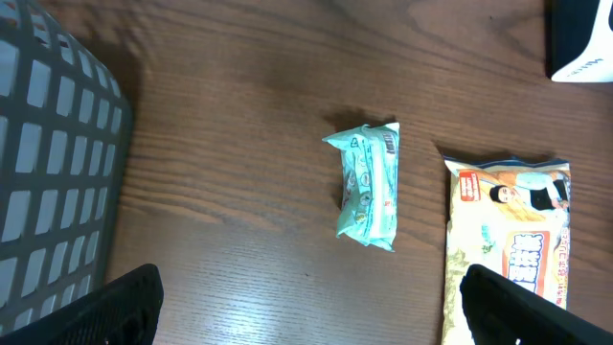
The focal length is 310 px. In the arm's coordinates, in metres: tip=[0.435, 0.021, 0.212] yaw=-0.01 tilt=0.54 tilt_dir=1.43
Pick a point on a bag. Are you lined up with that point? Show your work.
Bag: pixel (510, 207)
Spot straight below the gripper: (290, 224)
Gap right in the image ≈ 0.205 m
Gap up in the image ≈ 0.020 m
Image right, in the arm's axes = (cos(yaw), sin(yaw)) = (cos(-0.01), sin(-0.01)) = (1.000, -0.010)
Image up, in the arm's axes = (-sin(yaw), cos(yaw)) = (0.010, 1.000)
Move = gap right × image right + gap up × image up = 0.205 × (1.000, -0.010) + 0.020 × (0.010, 1.000) = (0.205, 0.018) m
Goal = tip + move = (0.435, 0.021) + (0.205, 0.018) = (0.640, 0.039) m
Length of the move = √(0.205² + 0.018²) = 0.206 m
Lined up (within 0.02 m)? 0.206 ≥ 0.02, so no
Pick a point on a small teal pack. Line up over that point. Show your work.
Small teal pack: pixel (367, 144)
Spot straight below the gripper: (290, 224)
Gap right in the image ≈ 0.067 m
Gap up in the image ≈ 0.076 m
Image right, in the arm's axes = (cos(yaw), sin(yaw)) = (cos(-0.01), sin(-0.01)) = (1.000, -0.010)
Image up, in the arm's axes = (-sin(yaw), cos(yaw)) = (0.010, 1.000)
Move = gap right × image right + gap up × image up = 0.067 × (1.000, -0.010) + 0.076 × (0.010, 1.000) = (0.068, 0.075) m
Goal = tip + move = (0.435, 0.021) + (0.068, 0.075) = (0.503, 0.096) m
Length of the move = √(0.068² + 0.075²) = 0.101 m
Lined up to begin with (within 0.02 m)? 0.101 ≥ 0.02, so no
